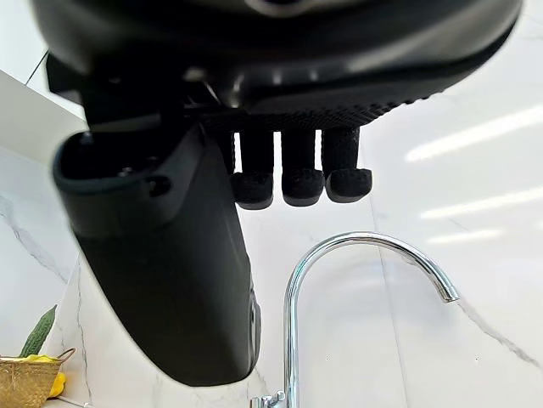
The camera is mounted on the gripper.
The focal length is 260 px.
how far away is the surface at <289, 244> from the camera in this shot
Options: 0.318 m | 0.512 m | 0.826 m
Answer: 0.512 m
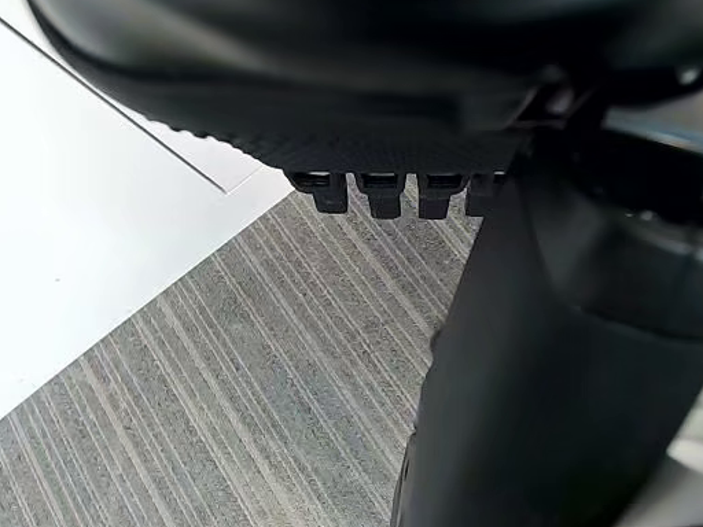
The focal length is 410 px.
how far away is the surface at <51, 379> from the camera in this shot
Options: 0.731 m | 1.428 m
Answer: 0.731 m
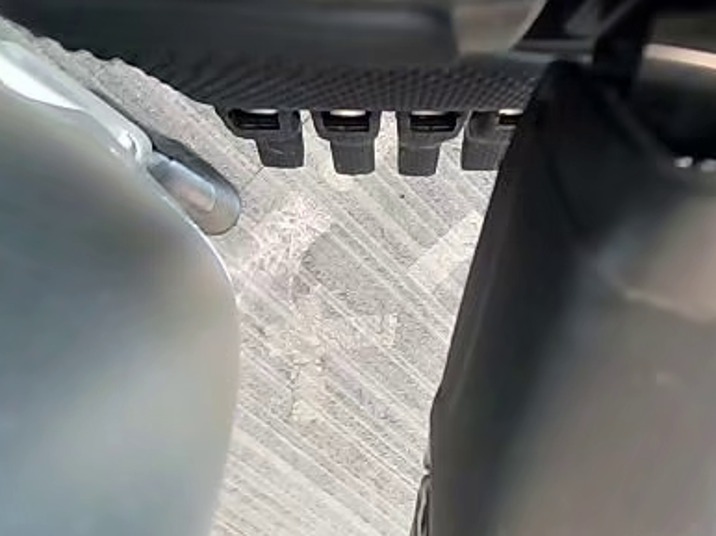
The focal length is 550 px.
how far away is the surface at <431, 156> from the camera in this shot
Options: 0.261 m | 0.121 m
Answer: 0.121 m
